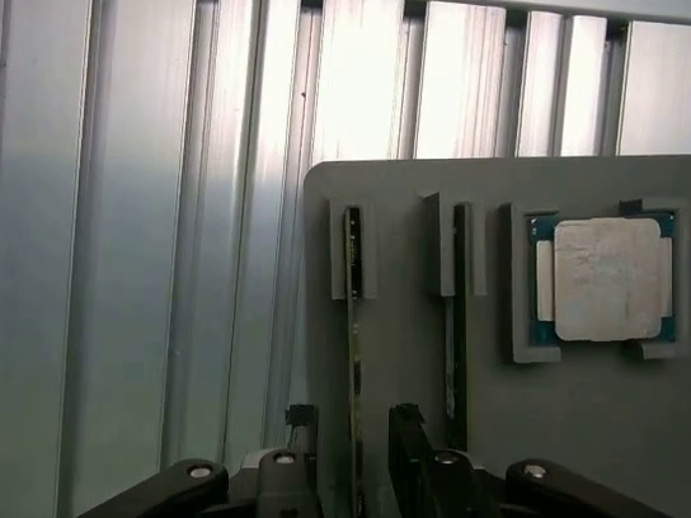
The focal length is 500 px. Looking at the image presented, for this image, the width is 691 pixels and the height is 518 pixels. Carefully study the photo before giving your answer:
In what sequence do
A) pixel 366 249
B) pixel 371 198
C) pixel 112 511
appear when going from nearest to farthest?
pixel 112 511
pixel 366 249
pixel 371 198

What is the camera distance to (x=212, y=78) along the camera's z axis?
192mm

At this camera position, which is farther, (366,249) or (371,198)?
(371,198)

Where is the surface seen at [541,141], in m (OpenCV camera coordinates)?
(0.076, -0.046, 0.198)

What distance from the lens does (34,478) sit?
18.7cm

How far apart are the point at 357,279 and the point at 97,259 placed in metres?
0.102

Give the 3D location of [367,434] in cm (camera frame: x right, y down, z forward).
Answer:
(0.8, 6.7, 18.9)

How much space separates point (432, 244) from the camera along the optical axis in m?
0.179

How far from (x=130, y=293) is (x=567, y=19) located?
0.661 feet

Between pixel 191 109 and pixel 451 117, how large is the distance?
3.97 inches

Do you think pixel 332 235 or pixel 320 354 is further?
pixel 320 354

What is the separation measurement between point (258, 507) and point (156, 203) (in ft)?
0.446

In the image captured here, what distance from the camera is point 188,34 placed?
0.191 m

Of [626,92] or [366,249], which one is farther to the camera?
[626,92]

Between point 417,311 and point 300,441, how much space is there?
8.3cm

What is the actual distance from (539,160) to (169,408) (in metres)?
0.170

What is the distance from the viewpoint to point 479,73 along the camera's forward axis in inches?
7.75

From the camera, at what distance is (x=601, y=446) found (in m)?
0.193

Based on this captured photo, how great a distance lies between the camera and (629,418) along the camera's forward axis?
0.194 metres

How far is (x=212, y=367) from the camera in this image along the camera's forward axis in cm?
19.2

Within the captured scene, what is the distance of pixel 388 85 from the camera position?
19.5cm

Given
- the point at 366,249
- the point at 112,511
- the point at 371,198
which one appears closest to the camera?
the point at 112,511

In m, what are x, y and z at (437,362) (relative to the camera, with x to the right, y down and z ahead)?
(0.035, 0.039, 0.189)
